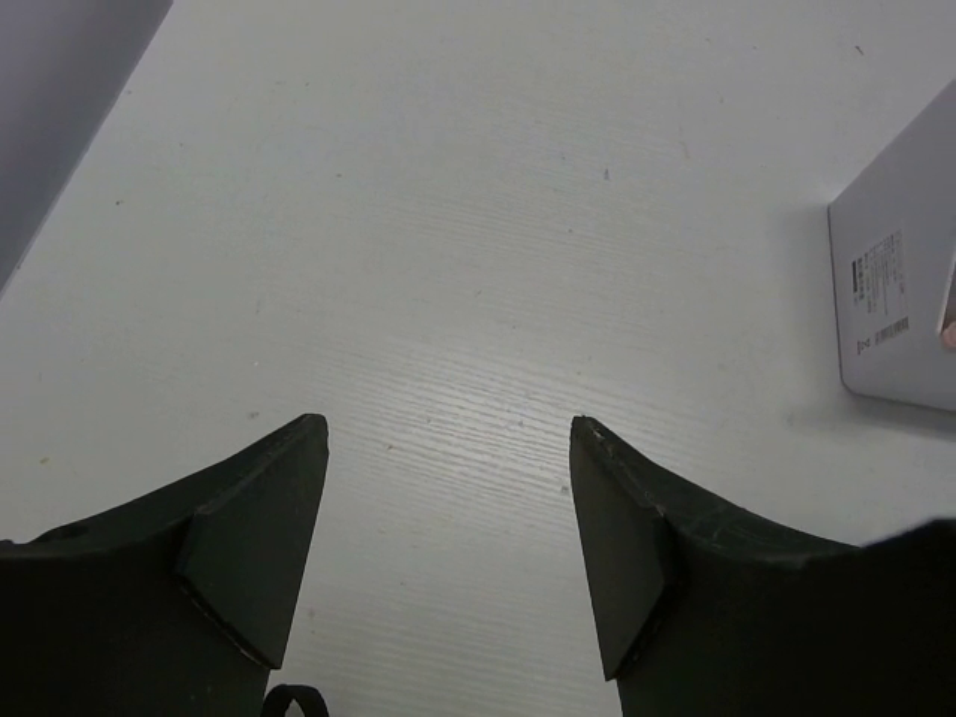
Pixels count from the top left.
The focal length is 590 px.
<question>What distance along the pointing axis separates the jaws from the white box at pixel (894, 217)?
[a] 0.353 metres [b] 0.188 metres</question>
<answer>[b] 0.188 metres</answer>
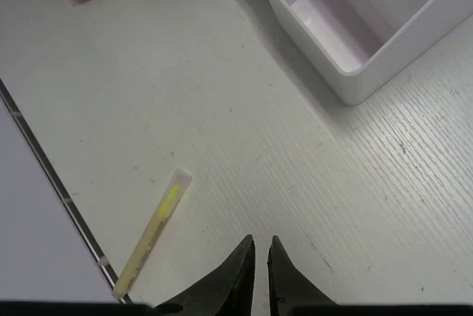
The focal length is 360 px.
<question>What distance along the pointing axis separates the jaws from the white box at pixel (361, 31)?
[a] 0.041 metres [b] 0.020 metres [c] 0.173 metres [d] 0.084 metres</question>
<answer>[c] 0.173 metres</answer>
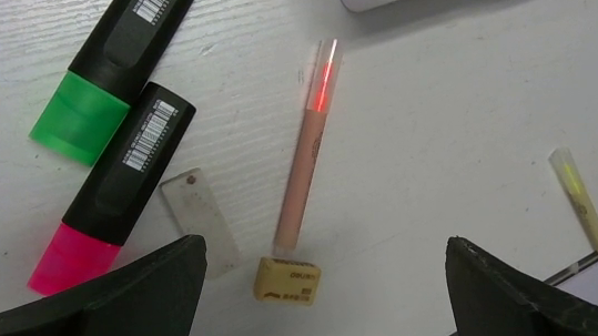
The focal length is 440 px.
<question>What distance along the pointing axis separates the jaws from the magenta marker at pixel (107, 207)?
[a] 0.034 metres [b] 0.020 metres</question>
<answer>[a] 0.034 metres</answer>
